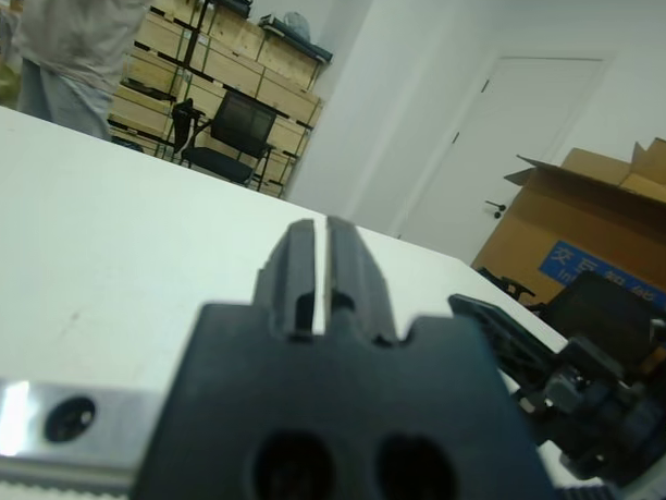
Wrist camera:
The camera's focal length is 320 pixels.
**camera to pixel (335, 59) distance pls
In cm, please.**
212.3 cm

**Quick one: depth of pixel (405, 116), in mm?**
2290 mm

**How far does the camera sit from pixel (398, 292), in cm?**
48.6 cm

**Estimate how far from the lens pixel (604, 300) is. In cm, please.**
126.7 cm

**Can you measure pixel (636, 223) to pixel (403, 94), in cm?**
150.1 cm

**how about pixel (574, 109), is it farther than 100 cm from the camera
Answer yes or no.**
Yes

